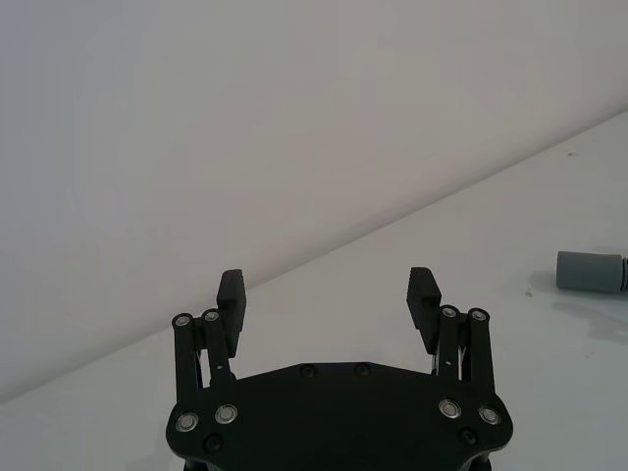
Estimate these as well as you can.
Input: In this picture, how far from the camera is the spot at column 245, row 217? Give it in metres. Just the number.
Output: 0.400
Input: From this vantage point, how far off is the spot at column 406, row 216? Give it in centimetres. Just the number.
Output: 49.1
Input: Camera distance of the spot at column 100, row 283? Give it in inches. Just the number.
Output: 14.4
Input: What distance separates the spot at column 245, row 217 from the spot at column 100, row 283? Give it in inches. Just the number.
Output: 6.0
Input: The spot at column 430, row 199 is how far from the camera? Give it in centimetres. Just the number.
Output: 51.7
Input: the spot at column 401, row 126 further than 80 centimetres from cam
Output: No
